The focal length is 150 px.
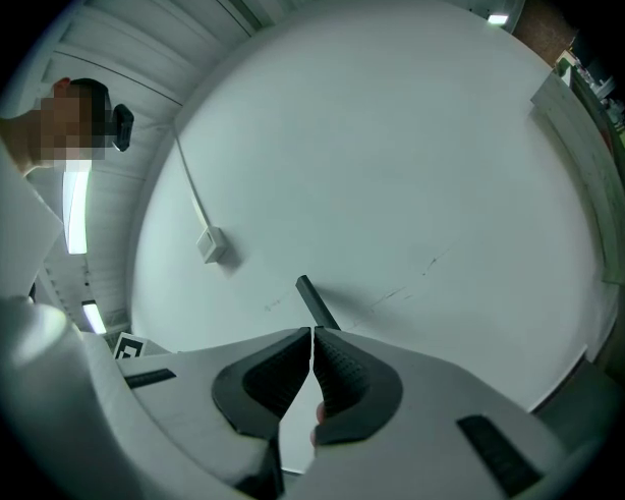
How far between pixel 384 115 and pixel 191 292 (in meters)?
0.871

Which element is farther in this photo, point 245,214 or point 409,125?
point 245,214

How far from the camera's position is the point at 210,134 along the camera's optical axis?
0.488m

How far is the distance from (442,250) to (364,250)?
0.162 m

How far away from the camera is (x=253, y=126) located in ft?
1.331

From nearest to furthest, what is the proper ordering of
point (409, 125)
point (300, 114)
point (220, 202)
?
point (409, 125) < point (300, 114) < point (220, 202)

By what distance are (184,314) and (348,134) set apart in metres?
0.925

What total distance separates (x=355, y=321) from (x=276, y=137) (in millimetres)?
524

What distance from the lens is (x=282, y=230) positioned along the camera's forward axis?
37.5 cm

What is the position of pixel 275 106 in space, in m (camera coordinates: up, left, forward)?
(0.460, 0.121, 0.378)

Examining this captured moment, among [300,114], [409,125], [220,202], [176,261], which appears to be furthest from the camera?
[176,261]

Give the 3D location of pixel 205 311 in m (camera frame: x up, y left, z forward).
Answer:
(-0.235, 0.411, 0.499)

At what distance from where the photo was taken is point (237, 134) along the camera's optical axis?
430 millimetres

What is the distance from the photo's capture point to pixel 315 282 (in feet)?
1.149

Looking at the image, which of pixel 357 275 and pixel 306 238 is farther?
pixel 306 238

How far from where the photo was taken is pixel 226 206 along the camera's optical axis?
1.452ft

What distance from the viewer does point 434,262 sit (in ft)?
0.860

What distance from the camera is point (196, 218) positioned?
49.8 cm

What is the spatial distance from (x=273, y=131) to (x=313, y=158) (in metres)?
0.175

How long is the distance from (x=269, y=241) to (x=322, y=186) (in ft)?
0.624

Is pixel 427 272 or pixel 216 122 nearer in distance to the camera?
pixel 427 272

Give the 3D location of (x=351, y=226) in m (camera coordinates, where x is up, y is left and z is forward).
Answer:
(0.050, -0.084, 0.319)

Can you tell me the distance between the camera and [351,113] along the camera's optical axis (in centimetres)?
30.3
